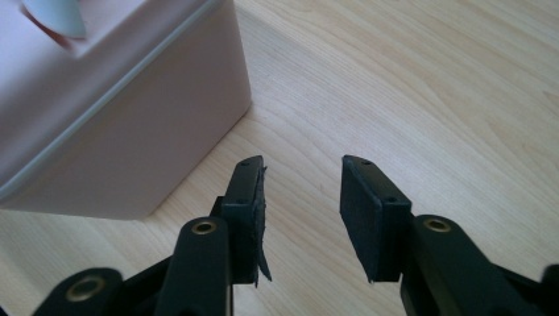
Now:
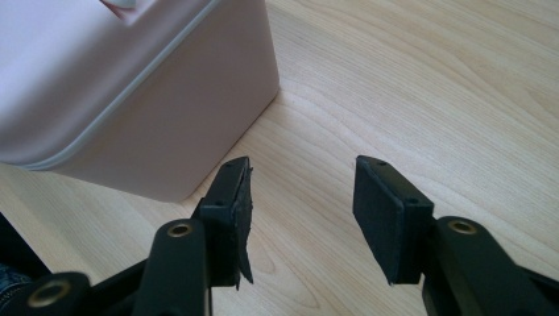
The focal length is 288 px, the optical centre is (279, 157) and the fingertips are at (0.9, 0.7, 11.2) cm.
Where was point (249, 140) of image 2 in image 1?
[218, 156]
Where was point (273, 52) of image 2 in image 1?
[245, 67]
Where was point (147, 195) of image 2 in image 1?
[106, 215]
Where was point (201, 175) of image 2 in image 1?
[164, 192]
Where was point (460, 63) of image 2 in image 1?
[429, 90]
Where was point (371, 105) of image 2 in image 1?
[342, 127]
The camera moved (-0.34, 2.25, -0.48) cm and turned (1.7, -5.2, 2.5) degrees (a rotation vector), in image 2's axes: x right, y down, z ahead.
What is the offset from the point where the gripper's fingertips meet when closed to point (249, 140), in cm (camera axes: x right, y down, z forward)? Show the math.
In image 1: (218, 156)
Lens distortion: small
Corrected for the turn = (218, 156) rotated by (-1.7, 5.2, -2.5) degrees = (245, 167)
Shift in y = 167 - 140 = 27 px
Pixels from centre = 167 - 157 = 10 px
Depth = (focal length * move down - pixels from centre * move ahead) / shift = (288 * 2.25 - 10 * (-0.48)) / 27 = (648 - (-4.8)) / 27 = 652.8 / 27 = 24.2 cm
Right of the camera = (x - centre x) * depth / focal length = (249 - 279) * 24.2 / 288 = -2.5 cm
Down from the camera = (y - centre y) * depth / focal length = (140 - 157) * 24.2 / 288 = -1.4 cm
Offset = (right, down, depth) - fingertips = (-2.5, -1.4, 24.2) - (0.9, 0.7, 11.2) = (-3.4, -2.1, 13.0) cm
Is that point where the fingertips would close? no
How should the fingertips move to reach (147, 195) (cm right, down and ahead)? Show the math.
In image 1: (106, 215)
Lens distortion: small
Corrected for the turn = (106, 215) rotated by (-1.7, 5.2, -2.5) degrees = (142, 228)
Shift in y = 228 - 195 = 33 px
Pixels from centre = 228 - 157 = 71 px
Depth = (focal length * move down - pixels from centre * move ahead) / shift = (288 * 2.25 - 71 * (-0.48)) / 33 = (648 - (-34.08)) / 33 = 682.08 / 33 = 20.7 cm
Right of the camera = (x - centre x) * depth / focal length = (147 - 279) * 20.7 / 288 = -9.5 cm
Down from the camera = (y - centre y) * depth / focal length = (195 - 157) * 20.7 / 288 = 2.7 cm
Offset = (right, down, depth) - fingertips = (-9.5, 2.7, 20.7) - (0.9, 0.7, 11.2) = (-10.4, 2.0, 9.5) cm
Is that point where the fingertips would close? no
